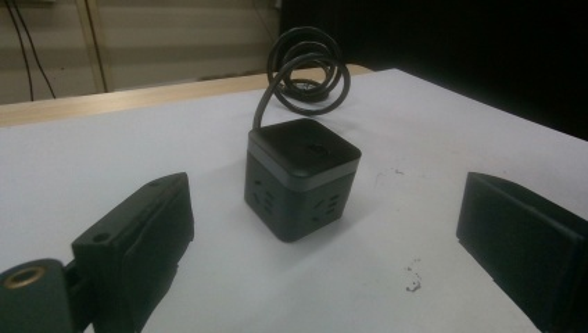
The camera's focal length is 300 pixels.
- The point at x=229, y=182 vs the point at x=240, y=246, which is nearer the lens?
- the point at x=240, y=246
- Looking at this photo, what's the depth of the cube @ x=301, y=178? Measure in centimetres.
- 17.1 cm
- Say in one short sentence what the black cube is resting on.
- The black cube is on the white tabletop.
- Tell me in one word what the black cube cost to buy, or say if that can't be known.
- Unknown
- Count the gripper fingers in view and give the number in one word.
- Two
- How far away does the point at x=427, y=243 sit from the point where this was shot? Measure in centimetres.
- 22.1 cm
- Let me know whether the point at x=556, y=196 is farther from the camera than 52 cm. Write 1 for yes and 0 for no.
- 0
